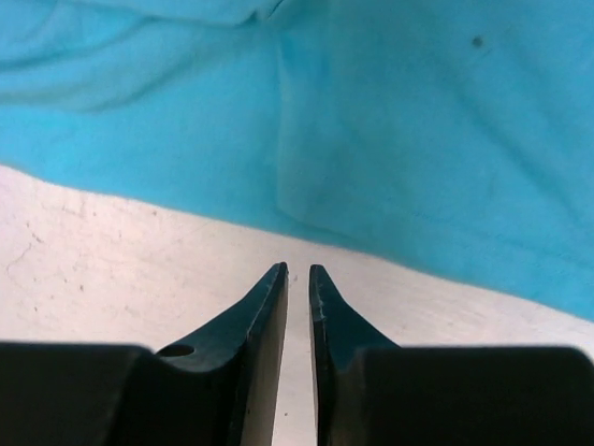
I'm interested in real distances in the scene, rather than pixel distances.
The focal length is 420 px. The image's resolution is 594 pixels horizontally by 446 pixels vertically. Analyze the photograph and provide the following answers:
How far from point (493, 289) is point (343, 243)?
0.210ft

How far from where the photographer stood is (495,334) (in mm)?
175

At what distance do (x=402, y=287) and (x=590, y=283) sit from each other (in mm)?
71

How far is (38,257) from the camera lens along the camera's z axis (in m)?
0.23

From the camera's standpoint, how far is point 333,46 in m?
0.14

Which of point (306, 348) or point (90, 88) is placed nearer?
point (90, 88)

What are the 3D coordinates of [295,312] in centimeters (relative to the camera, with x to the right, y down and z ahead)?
(0.0, 4.2, 19.8)

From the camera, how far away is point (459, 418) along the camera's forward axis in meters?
0.03

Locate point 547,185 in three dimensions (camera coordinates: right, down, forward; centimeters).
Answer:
(8.8, -1.3, 14.4)

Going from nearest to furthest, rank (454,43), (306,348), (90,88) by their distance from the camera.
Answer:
(454,43), (90,88), (306,348)

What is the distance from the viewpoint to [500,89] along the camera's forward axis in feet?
0.44

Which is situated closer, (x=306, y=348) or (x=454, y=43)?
(x=454, y=43)

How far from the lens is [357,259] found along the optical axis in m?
0.18

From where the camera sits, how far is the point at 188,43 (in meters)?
0.16

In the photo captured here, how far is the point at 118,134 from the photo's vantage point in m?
0.18

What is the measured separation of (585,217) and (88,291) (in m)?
0.23

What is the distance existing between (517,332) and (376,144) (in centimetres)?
10.1

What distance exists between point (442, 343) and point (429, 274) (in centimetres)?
3.6

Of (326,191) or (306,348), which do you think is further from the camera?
(306,348)

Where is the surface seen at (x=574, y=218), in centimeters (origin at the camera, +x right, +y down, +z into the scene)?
(10.0, -0.2, 14.7)

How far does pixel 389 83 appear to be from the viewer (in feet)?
0.46

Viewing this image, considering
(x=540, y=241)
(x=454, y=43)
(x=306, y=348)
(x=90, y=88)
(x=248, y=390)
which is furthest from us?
(x=306, y=348)

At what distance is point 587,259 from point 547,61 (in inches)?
2.94
